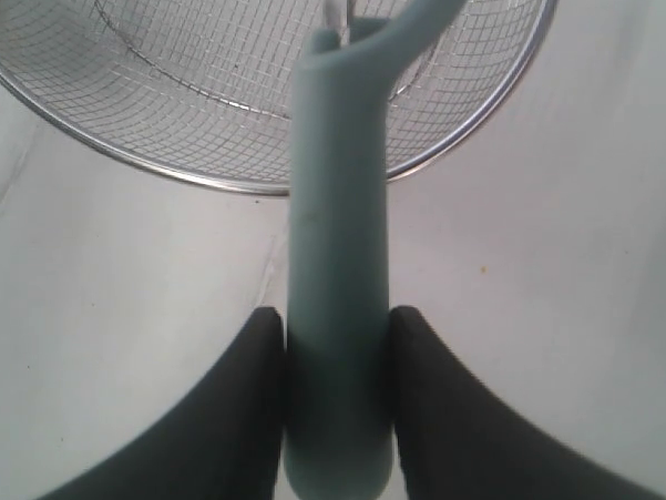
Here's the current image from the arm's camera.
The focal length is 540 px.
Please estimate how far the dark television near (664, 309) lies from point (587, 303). No dark television in this image
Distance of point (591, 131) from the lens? Around 0.260 meters
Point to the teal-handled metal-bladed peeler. (338, 202)
